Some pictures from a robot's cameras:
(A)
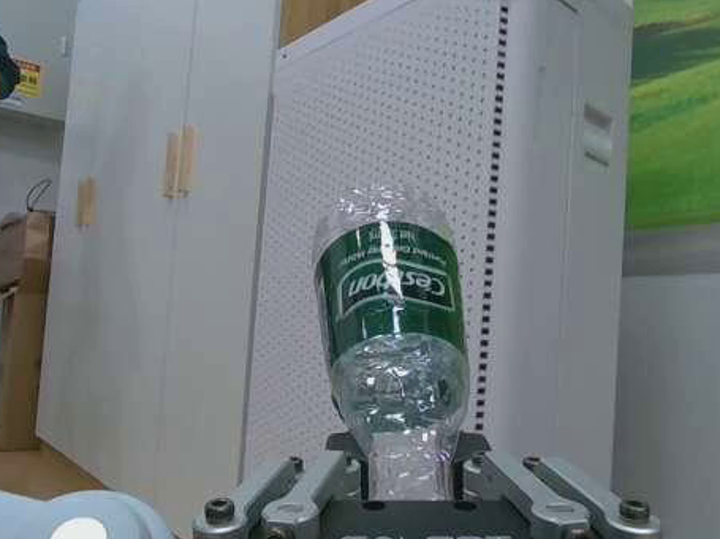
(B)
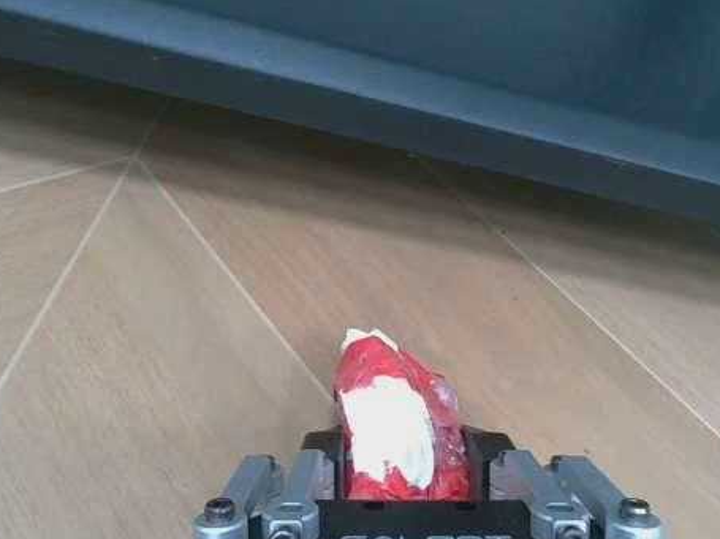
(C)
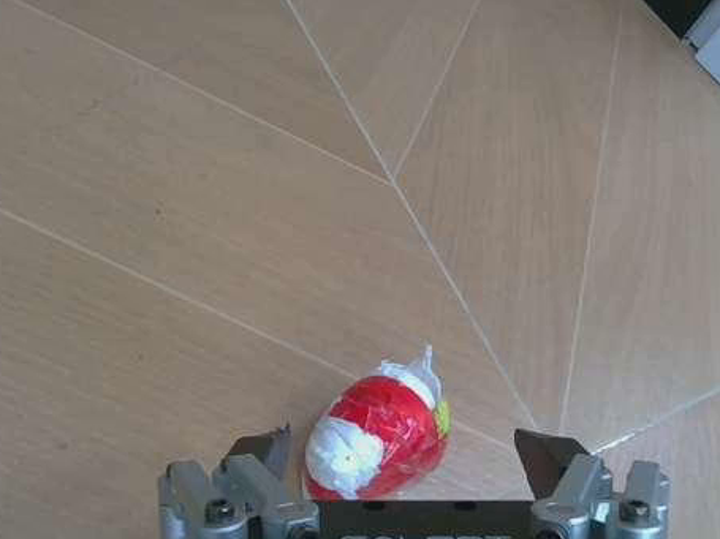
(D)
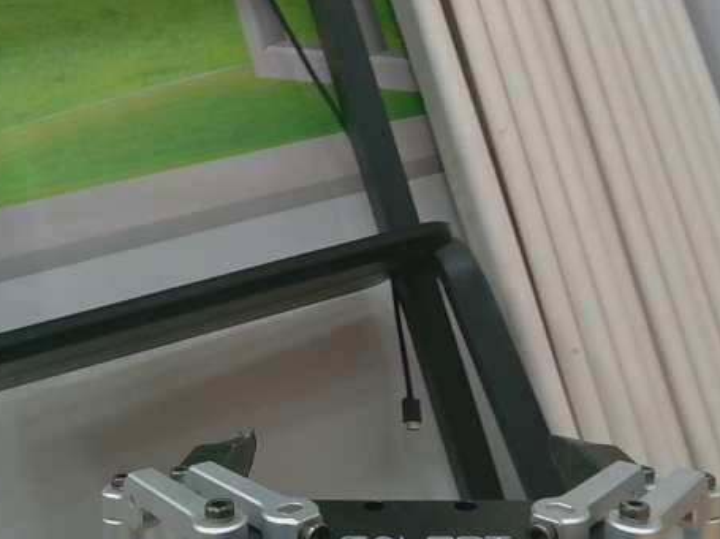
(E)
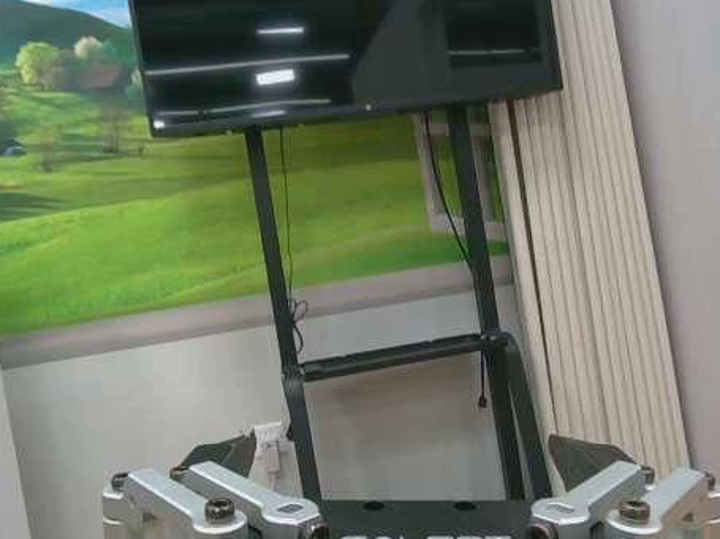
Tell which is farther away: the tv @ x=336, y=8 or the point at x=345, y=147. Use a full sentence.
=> Depth comparison of the tv @ x=336, y=8 and the point at x=345, y=147: the farther is the point at x=345, y=147.
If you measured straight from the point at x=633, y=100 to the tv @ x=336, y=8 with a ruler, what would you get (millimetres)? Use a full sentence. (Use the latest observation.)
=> Measured in 3D, the distance from the point at x=633, y=100 to the tv @ x=336, y=8 is 827 mm.
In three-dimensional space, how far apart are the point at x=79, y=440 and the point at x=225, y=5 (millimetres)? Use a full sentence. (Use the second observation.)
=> Going straight from the point at x=79, y=440 to the point at x=225, y=5 covers 174 mm.
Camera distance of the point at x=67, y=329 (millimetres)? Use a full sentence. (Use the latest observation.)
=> The depth of the point at x=67, y=329 is 1600 mm.
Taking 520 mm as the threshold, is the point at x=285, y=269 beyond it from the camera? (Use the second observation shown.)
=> no
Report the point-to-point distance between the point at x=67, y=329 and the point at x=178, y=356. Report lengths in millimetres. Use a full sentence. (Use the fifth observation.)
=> As the crow flies, the point at x=67, y=329 to the point at x=178, y=356 is 287 mm.
